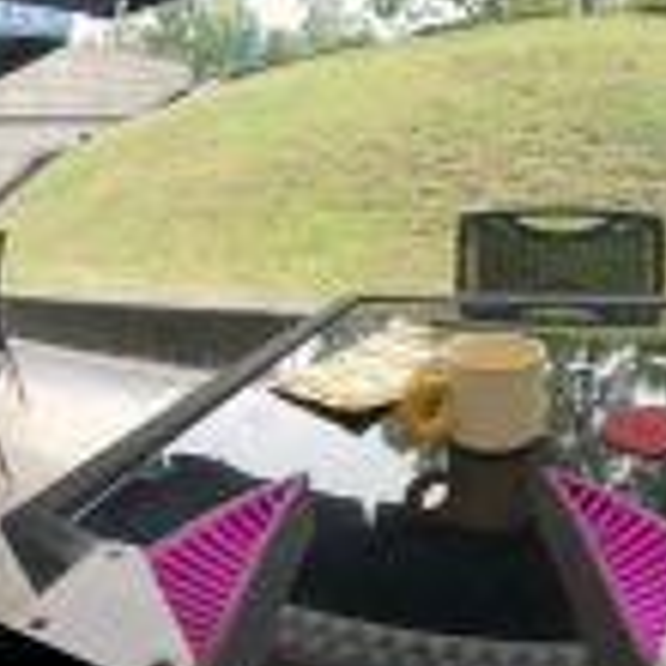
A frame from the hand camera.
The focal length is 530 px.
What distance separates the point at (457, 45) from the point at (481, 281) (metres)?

Straight line: 3.628 metres.

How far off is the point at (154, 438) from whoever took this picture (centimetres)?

That's 50.3 centimetres.

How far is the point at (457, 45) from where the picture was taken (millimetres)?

That's 3870 millimetres.

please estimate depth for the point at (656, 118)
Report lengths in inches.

It's about 116.3 inches away.

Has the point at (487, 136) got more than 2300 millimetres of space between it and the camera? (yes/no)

yes

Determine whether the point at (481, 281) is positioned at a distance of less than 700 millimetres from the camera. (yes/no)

no

